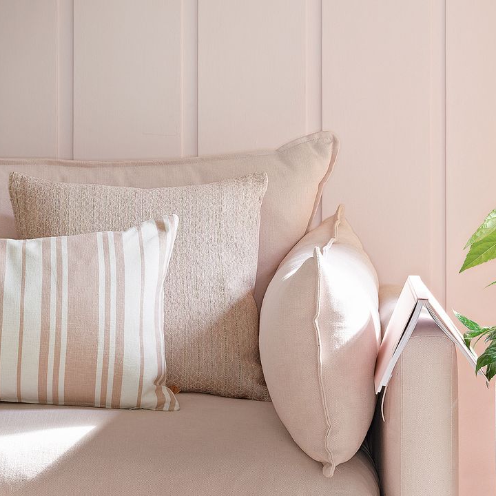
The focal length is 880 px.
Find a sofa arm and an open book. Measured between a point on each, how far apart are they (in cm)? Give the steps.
Sofa arm: pixel (418, 413), depth ≈ 141.5 cm
Open book: pixel (406, 325), depth ≈ 143.6 cm
Gap in the image plane ≈ 14.1 cm
Depth gap = 143.6 - 141.5 = 2.1 cm
Straight-line distance = √(gap in the image plane² + depth gap²) = √(14.1² + 2.1²) = 14.3 cm
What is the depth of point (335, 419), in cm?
142.7
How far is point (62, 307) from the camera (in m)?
1.697
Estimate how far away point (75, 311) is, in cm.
169.9
